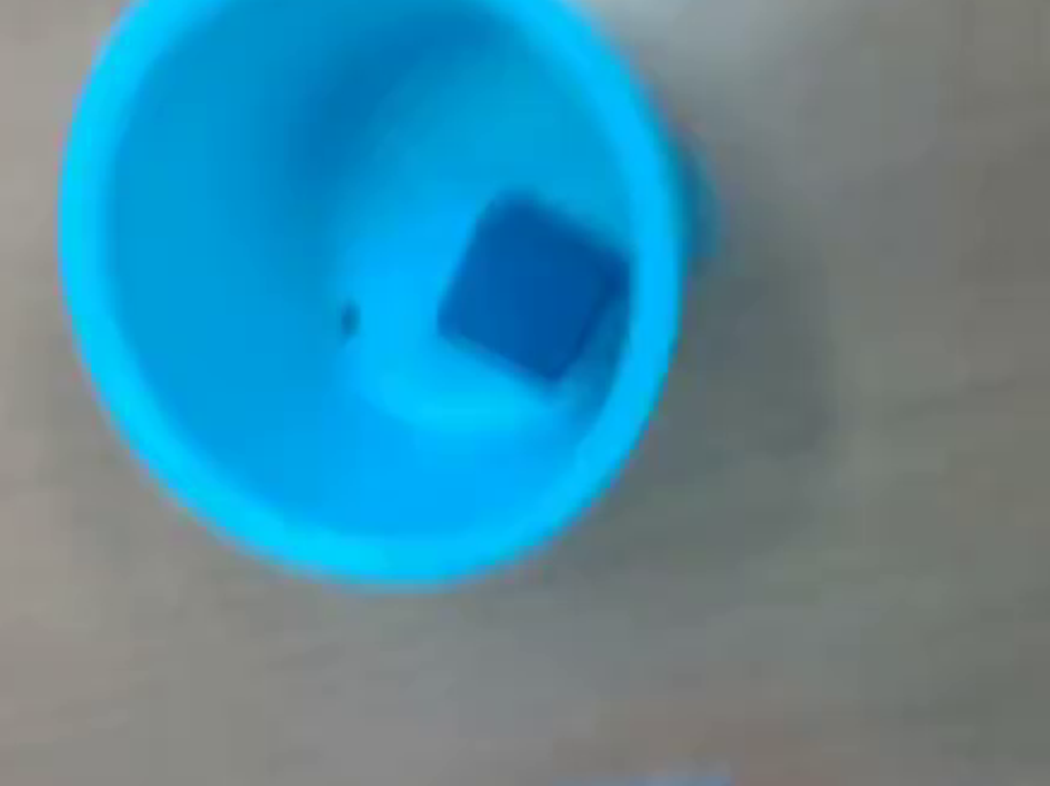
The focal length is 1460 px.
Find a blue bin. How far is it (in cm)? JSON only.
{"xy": [376, 234], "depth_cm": 29.7}
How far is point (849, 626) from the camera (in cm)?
30.9
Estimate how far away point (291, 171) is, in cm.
28.7
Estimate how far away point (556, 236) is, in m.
0.270
